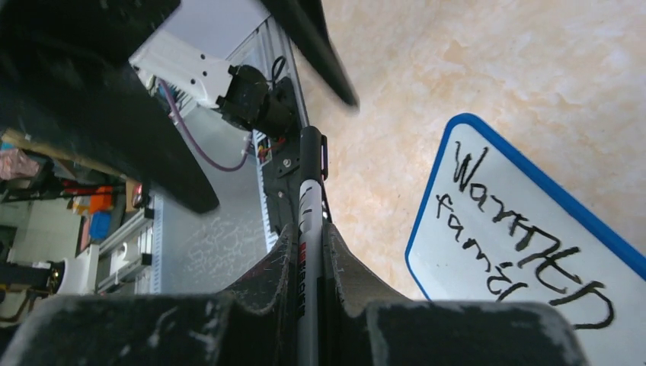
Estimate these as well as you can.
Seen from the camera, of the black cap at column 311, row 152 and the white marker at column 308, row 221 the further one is the black cap.
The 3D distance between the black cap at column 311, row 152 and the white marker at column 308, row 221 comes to 0.045 meters.
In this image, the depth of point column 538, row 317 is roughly 0.033 meters.
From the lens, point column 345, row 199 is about 0.470 meters away.
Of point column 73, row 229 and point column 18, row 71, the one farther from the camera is point column 73, row 229.
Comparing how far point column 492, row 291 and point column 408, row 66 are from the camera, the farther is point column 408, row 66.
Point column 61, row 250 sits 3.337 meters from the camera.
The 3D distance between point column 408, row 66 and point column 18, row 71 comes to 0.441 meters.
